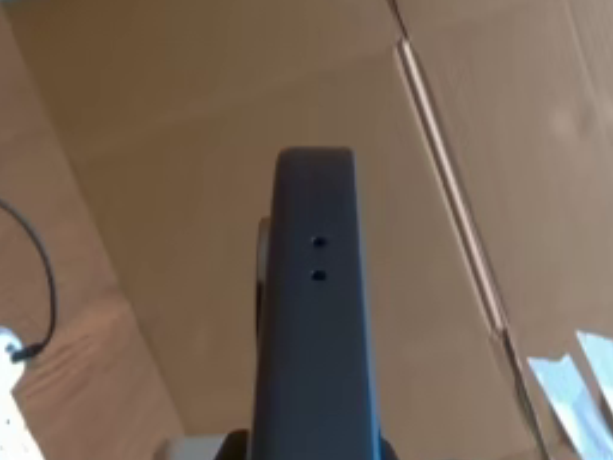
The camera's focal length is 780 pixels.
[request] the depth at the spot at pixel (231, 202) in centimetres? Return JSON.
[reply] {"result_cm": 96.7}
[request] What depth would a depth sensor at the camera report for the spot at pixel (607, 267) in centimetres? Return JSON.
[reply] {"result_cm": 94.0}
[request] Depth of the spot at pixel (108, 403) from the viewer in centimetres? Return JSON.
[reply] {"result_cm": 87.6}
